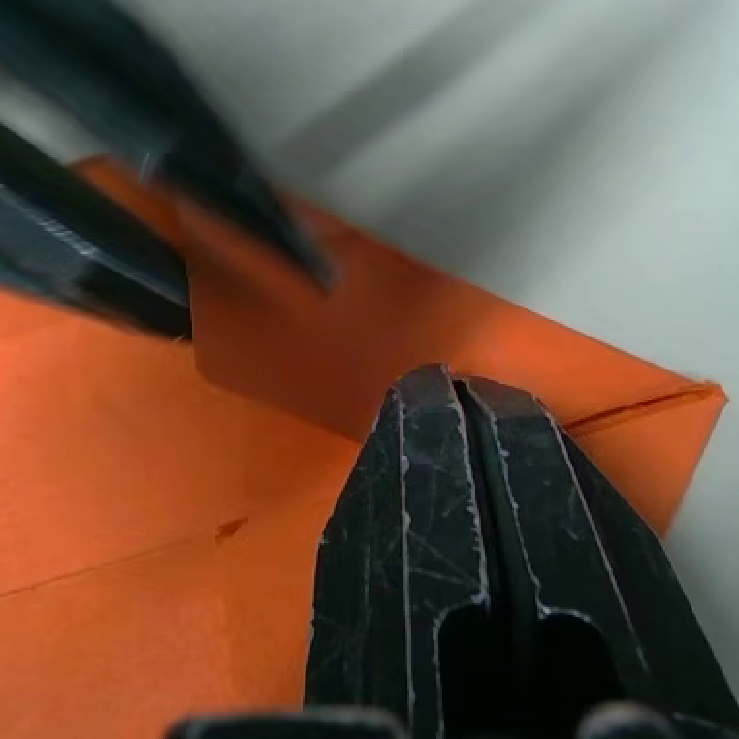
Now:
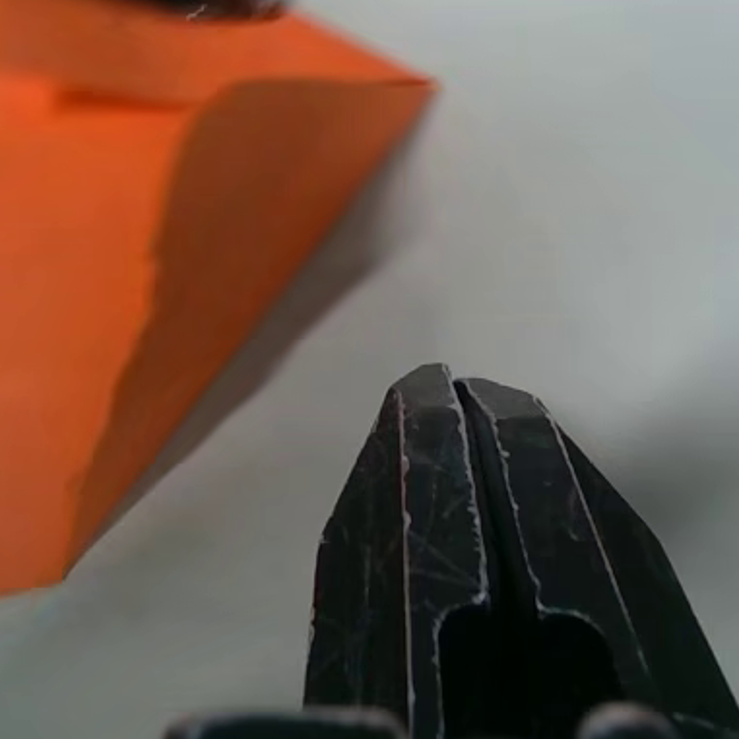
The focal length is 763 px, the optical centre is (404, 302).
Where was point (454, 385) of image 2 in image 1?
on the gripper
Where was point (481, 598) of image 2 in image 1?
on the gripper
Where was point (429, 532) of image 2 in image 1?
on the gripper
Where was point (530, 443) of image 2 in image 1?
on the gripper
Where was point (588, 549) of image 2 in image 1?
on the gripper
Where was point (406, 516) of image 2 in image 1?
on the gripper
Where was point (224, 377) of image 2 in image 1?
out of view
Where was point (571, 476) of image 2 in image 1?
on the gripper
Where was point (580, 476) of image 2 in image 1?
on the gripper
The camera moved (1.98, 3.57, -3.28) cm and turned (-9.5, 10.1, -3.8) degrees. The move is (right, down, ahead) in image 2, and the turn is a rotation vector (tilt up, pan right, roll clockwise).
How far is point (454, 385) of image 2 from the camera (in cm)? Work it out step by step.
Same point in image 1: it moves with the camera, so can't triangulate
Estimated depth ~ 9.0 cm
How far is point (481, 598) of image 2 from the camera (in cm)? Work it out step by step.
Same point in image 1: it moves with the camera, so can't triangulate
Estimated depth ~ 5.9 cm
